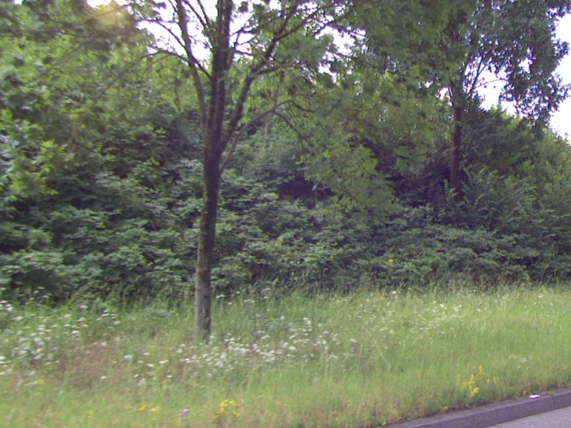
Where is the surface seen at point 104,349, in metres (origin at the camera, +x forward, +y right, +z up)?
(7.43, -2.08, -1.52)

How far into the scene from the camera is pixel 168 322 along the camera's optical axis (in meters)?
8.64

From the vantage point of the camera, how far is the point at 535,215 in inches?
778

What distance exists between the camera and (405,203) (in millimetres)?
19068

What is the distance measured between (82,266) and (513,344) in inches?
277

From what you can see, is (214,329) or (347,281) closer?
(214,329)

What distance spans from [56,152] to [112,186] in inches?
47.0

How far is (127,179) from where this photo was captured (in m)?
14.3

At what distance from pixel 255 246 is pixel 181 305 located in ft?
9.24

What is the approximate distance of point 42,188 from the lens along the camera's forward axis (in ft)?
41.7

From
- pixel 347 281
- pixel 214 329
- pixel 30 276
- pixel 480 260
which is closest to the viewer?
pixel 214 329

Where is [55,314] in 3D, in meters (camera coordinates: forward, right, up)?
(9.10, -3.19, -1.37)

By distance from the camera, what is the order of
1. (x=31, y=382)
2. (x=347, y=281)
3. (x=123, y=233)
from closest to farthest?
1. (x=31, y=382)
2. (x=123, y=233)
3. (x=347, y=281)

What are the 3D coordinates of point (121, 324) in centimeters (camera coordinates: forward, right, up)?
(901, -228, -151)

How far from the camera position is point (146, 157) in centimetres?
1600

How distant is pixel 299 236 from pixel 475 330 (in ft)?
17.4

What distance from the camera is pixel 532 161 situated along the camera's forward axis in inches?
946

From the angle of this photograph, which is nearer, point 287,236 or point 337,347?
point 337,347

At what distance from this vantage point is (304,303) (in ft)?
38.0

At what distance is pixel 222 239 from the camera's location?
13.3 m

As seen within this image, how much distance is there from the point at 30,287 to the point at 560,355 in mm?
7797

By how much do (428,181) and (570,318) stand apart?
8.29 m

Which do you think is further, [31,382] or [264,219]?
[264,219]
